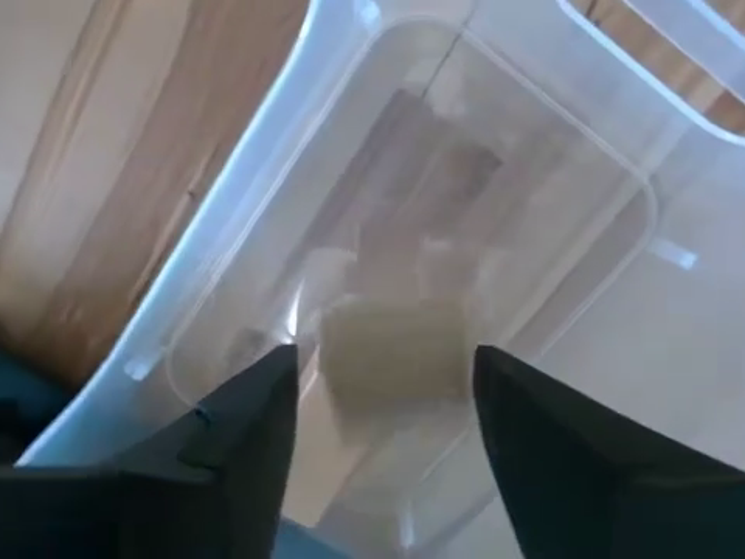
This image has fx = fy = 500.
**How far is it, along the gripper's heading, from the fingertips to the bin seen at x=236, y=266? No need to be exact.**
9 cm

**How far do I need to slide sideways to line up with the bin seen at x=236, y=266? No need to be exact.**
left: 5 cm

